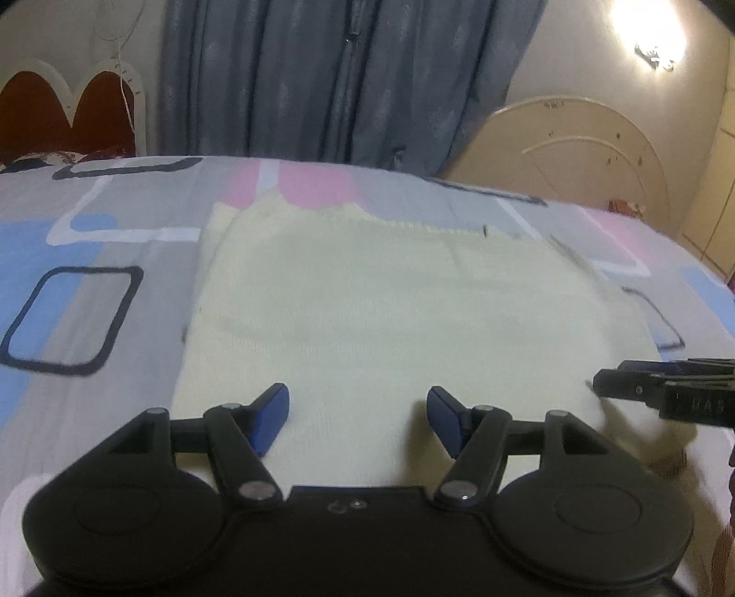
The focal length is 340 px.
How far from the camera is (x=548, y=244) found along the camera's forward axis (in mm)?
367

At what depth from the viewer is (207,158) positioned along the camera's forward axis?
1.360ft

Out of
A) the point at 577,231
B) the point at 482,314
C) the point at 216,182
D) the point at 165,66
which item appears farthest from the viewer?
the point at 165,66

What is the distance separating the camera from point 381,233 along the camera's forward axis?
0.311 meters

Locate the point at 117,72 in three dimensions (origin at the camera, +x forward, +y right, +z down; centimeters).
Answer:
(82.0, -92.5, -91.5)

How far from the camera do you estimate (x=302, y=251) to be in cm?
26.5

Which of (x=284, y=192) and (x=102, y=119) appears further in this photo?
(x=102, y=119)

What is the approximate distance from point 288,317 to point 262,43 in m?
1.173

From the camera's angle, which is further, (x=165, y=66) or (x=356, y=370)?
(x=165, y=66)

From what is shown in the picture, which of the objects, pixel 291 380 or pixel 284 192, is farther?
pixel 284 192

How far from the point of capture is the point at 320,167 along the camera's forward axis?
439 millimetres

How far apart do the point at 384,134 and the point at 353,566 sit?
4.274ft

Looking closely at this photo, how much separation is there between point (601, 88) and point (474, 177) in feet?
2.896

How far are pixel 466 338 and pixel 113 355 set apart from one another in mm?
222

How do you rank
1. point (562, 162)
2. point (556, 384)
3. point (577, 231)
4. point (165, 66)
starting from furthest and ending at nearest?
point (562, 162)
point (165, 66)
point (577, 231)
point (556, 384)

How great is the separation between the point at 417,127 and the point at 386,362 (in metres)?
1.189

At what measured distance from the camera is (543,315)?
10.10 inches

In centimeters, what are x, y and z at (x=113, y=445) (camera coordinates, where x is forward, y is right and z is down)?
(6.8, -6.4, 3.5)

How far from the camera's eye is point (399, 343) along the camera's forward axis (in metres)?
0.207

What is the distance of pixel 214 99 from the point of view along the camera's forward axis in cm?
96.5

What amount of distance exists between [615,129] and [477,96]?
904mm

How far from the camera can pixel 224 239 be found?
256mm

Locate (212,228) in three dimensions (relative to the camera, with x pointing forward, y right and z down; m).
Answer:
(0.264, -0.122, -0.069)
